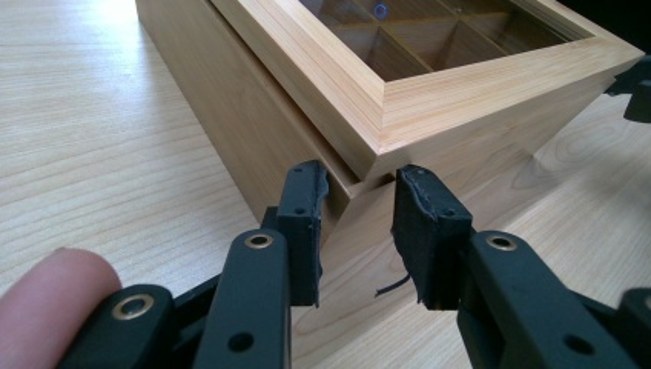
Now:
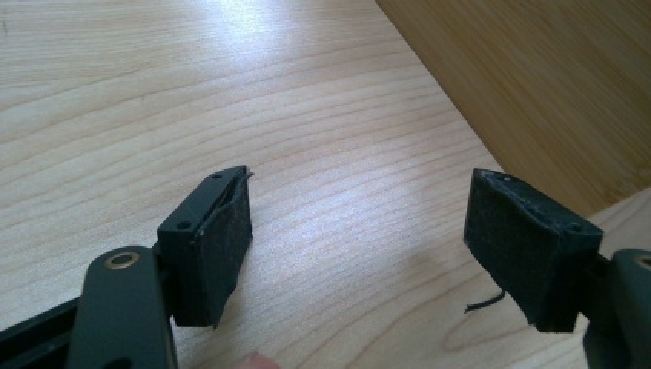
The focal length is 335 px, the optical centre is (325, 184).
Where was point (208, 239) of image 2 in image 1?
on the gripper
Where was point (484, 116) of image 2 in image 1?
[248, 192]
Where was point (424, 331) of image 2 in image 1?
out of view
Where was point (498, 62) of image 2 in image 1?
[243, 152]
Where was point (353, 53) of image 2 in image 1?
[145, 141]
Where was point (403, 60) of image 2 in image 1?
[193, 144]
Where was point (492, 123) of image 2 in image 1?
[253, 198]
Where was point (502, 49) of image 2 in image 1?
[242, 143]
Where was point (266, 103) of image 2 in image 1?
[39, 201]
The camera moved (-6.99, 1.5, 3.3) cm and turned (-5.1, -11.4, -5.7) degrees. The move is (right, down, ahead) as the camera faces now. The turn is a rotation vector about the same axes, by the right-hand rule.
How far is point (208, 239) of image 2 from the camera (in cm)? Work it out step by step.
In image 1: it moves with the camera, so can't triangulate
Depth by eye: about 6.5 cm
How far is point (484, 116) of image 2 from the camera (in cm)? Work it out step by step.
In image 1: (248, 192)
Lens distortion: small
With the camera's turn undone = (248, 192) rotated by (5.1, 11.4, 5.7) degrees = (317, 158)
Parallax in x = 317 - 484 = -167 px
Pixels from centre = 317 - 325 = -8 px
Depth = (focal length * move right - pixels from centre * move ahead) / parallax = (335 * (-6.99) - (-8) * 3.3) / (-167) = (-2341.65 - (-26.4)) / (-167) = -2315.25 / (-167) = 13.9 cm
